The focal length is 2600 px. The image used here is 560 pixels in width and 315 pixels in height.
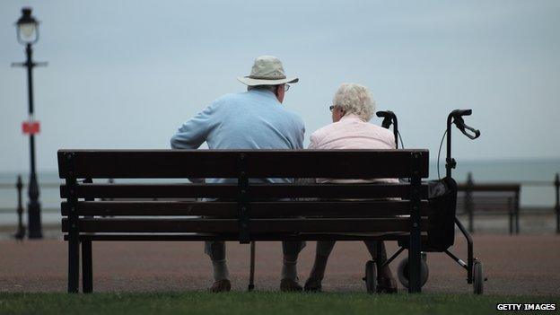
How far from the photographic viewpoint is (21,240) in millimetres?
44094

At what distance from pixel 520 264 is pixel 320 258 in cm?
1047

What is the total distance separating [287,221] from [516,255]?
15.8m

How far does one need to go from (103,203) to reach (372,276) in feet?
6.94

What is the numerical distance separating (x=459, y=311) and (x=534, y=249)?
68.8ft

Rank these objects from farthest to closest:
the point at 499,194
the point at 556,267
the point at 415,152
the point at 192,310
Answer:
the point at 499,194 → the point at 556,267 → the point at 415,152 → the point at 192,310

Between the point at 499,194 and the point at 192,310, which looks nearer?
the point at 192,310

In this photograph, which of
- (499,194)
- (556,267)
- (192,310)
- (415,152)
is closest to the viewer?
(192,310)

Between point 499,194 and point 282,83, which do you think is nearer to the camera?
point 282,83

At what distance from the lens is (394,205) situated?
17.1m

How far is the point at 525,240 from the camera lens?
4062cm

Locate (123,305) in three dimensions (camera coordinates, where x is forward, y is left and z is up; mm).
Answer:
(15055, 906, -857)

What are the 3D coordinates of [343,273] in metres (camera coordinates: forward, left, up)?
(26.48, -0.64, -1.18)

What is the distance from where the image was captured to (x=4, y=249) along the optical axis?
121 ft

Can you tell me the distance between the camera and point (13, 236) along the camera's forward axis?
173 feet

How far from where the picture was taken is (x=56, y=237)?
50.2 meters

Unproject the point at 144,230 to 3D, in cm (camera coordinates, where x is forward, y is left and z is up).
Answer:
(1716, 89, -48)

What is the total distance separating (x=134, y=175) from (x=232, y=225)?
740 mm

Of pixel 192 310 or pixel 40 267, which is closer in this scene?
pixel 192 310

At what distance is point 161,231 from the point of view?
1723 centimetres

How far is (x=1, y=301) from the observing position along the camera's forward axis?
16172 millimetres

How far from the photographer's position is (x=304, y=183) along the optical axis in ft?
55.6

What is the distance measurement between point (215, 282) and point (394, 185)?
2.02 m
